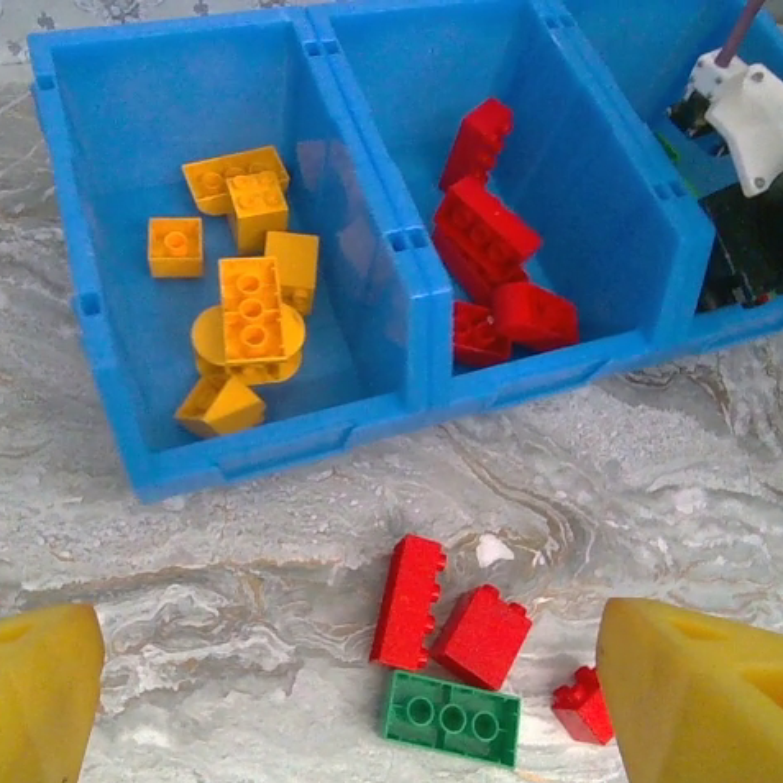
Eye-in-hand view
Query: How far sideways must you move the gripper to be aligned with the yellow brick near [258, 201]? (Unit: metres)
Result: Left by 0.054 m
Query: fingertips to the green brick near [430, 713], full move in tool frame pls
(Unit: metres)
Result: Right by 0.041 m / down by 0.198 m / forward by 0.142 m
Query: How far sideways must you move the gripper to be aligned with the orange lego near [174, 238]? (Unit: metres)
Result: Left by 0.105 m
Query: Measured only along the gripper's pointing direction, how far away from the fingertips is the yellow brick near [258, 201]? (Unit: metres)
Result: 0.335 m
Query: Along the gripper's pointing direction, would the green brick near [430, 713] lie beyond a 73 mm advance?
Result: Yes
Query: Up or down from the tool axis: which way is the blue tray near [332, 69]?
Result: Up
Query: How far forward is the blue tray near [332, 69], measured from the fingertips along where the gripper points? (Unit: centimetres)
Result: 31.9 cm
